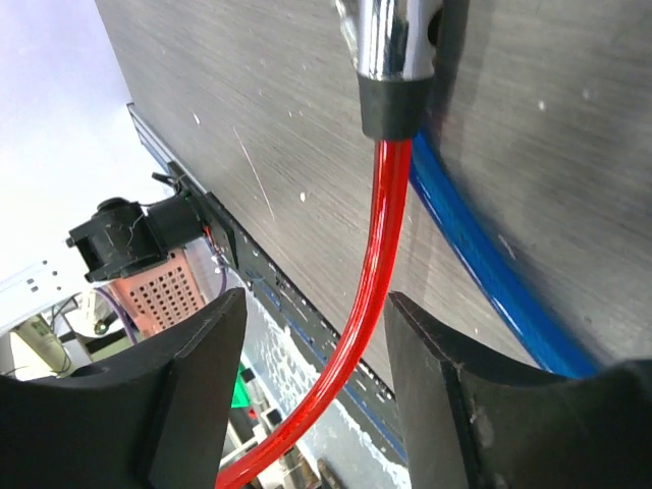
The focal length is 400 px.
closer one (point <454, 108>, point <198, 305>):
Point <454, 108>.
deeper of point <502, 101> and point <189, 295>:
Point <189, 295>.
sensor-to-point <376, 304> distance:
7 inches.
